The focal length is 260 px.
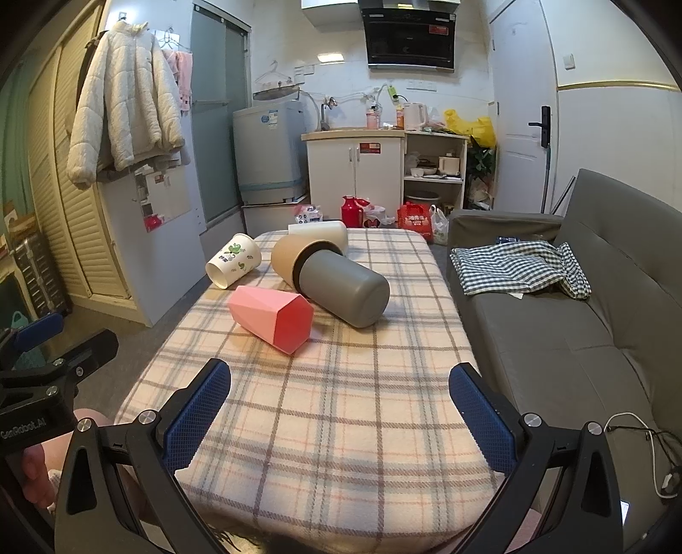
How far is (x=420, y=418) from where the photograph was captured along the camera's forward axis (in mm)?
209

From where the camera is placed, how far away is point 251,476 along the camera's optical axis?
164mm

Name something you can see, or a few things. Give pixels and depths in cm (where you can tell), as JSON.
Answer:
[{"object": "crumpled checked cloth", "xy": [519, 266], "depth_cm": 75.9}, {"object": "grey sofa", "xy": [575, 341]}]

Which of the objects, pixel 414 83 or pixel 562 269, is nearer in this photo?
pixel 562 269

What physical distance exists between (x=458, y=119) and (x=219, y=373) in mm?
2318

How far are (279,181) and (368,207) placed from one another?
708mm

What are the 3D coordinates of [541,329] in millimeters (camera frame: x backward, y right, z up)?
(-557, 544, -117)

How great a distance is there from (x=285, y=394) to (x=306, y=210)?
179.2cm

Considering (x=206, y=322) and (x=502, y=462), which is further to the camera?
(x=206, y=322)

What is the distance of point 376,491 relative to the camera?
15.4 centimetres

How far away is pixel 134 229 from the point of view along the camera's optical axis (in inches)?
37.83

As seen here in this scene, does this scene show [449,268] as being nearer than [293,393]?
No

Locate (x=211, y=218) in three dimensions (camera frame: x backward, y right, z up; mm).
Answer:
(-1667, -925, 480)

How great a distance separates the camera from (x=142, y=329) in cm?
109.9

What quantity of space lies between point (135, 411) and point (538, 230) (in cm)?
134.7

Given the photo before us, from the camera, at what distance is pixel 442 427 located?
0.197 metres

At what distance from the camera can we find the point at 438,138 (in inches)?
68.80

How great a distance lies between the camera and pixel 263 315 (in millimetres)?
268
